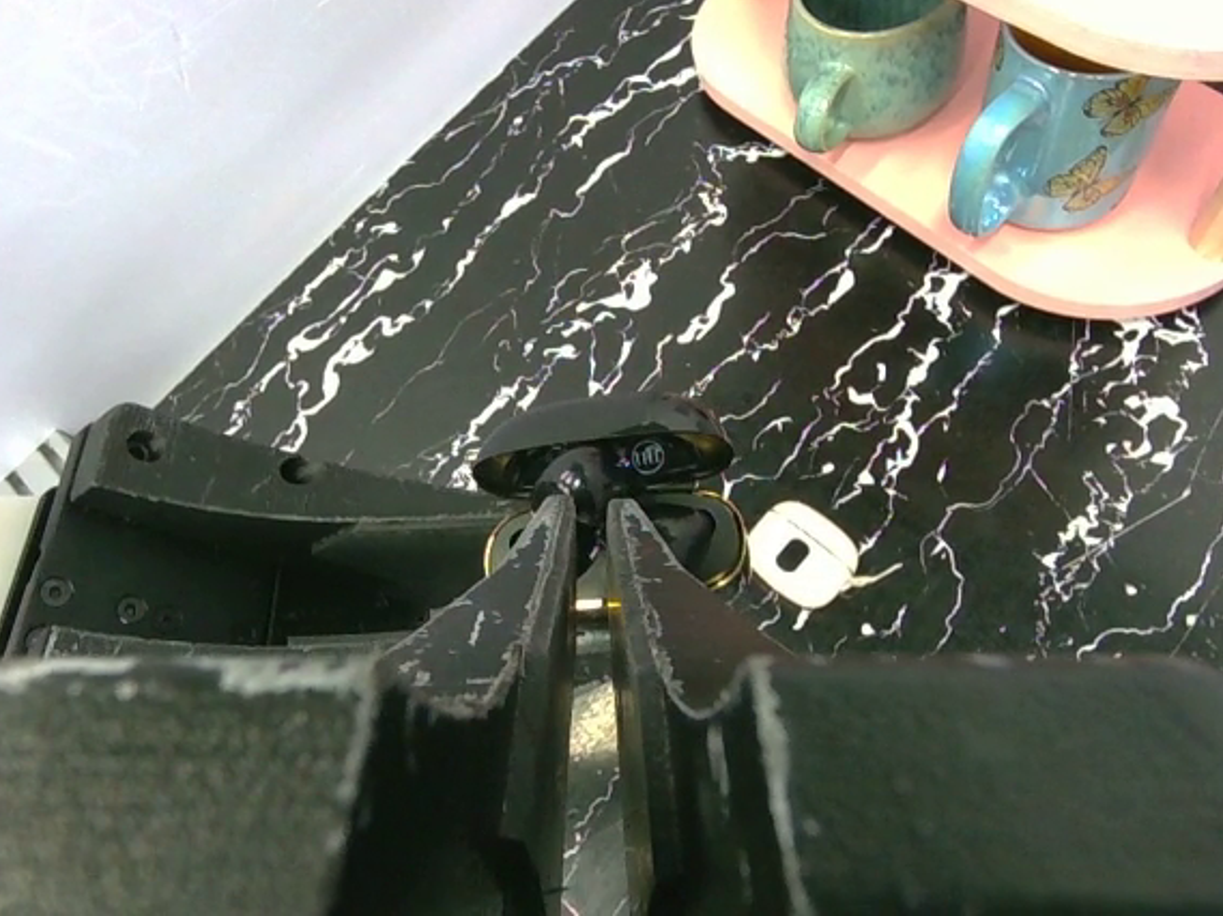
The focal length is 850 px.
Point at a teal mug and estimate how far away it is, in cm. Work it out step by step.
Position in the image: (875, 39)
Endpoints: (787, 44), (960, 63)
Size in pixels = √((960 - 787)² + (63 - 44)²) = 174 px
Actual size ≈ 9.8 cm
Distance from the camera = focal length · actual size / size in pixels = 850 · 9.8 / 174 = 47.9 cm
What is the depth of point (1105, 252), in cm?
45.5
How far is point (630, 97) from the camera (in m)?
0.635
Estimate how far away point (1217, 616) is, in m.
0.390
